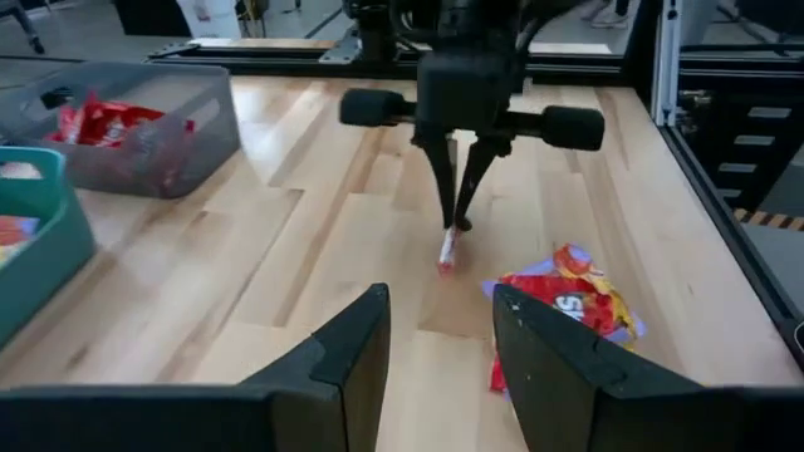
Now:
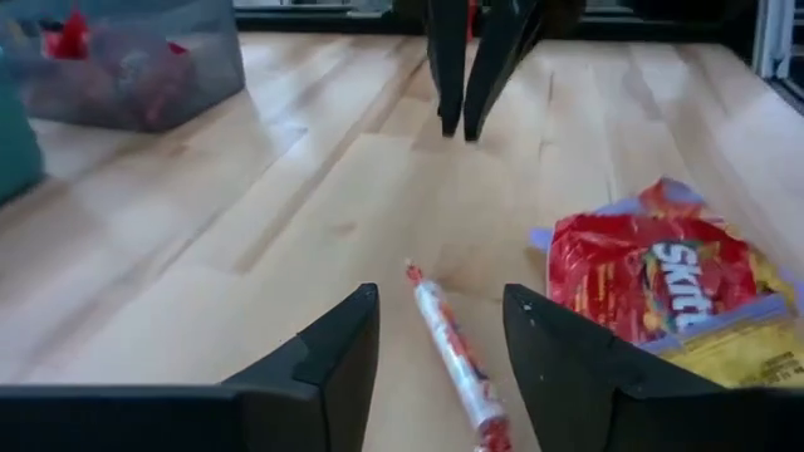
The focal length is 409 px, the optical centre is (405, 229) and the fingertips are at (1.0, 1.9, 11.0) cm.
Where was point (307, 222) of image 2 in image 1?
[320, 281]
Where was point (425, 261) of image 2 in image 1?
[411, 310]
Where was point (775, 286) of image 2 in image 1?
[627, 320]
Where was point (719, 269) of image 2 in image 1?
[594, 312]
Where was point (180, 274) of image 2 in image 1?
[234, 331]
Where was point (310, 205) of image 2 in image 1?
[320, 265]
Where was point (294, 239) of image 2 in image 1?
[314, 296]
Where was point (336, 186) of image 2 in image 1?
[337, 247]
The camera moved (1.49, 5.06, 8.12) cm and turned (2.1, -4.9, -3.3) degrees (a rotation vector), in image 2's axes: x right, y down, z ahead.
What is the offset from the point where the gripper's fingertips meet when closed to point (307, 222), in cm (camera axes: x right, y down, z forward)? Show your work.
Match in image 1: (320, 281)
Lens distortion: small
Corrected for the turn = (320, 281) rotated by (-2.1, 4.9, 3.3) degrees = (352, 292)
Shift in y = 292 - 222 = 70 px
Pixels from centre = 292 - 229 = 63 px
Depth = (focal length · move down - pixels from centre · move ahead) / shift = (409 · 5.06 - 63 · 8.12) / 70 = (2069.54 - 511.56) / 70 = 1557.98 / 70 = 22.3 cm
Right of the camera = (x - centre x) · depth / focal length = (307 - 405) · 22.3 / 409 = -5.3 cm
Down from the camera = (y - centre y) · depth / focal length = (222 - 229) · 22.3 / 409 = -0.4 cm
From the fingertips = (right, down, depth) - fingertips = (-5.3, -0.4, 22.3) - (1.0, 1.9, 11.0) = (-6.3, -2.3, 11.3) cm
Would the fingertips close on that exact spot? no
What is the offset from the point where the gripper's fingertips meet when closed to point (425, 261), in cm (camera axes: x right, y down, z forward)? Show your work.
Match in image 1: (411, 310)
Lens distortion: small
Corrected for the turn = (411, 310) rotated by (-2.1, 4.9, 3.3) degrees = (441, 327)
Shift in y = 327 - 261 = 66 px
Pixels from centre = 327 - 229 = 98 px
Depth = (focal length · move down - pixels from centre · move ahead) / shift = (409 · 5.06 - 98 · 8.12) / 66 = (2069.54 - 795.76) / 66 = 1273.78 / 66 = 19.3 cm
Right of the camera = (x - centre x) · depth / focal length = (425 - 405) · 19.3 / 409 = 0.9 cm
Down from the camera = (y - centre y) · depth / focal length = (261 - 229) · 19.3 / 409 = 1.5 cm
From the fingertips = (right, down, depth) - fingertips = (0.9, 1.5, 19.3) - (1.0, 1.9, 11.0) = (-0.1, -0.4, 8.3) cm
Would the fingertips close on that exact spot? no
